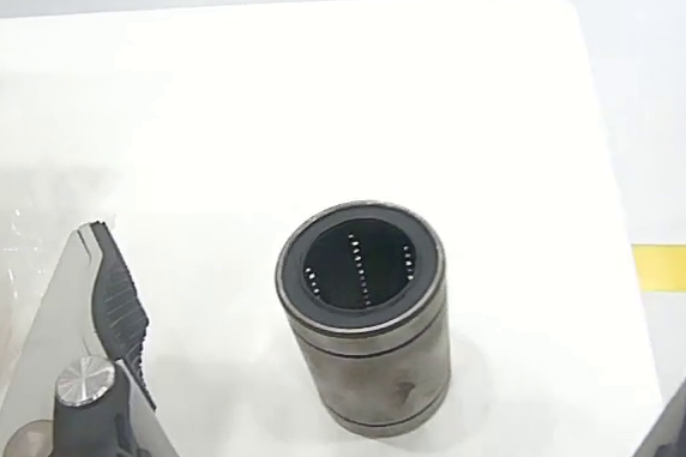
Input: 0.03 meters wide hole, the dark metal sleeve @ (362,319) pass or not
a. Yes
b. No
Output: b.
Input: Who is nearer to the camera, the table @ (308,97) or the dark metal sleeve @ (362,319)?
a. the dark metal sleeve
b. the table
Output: a.
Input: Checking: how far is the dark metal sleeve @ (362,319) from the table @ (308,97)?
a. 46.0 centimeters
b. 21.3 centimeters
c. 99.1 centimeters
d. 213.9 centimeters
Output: b.
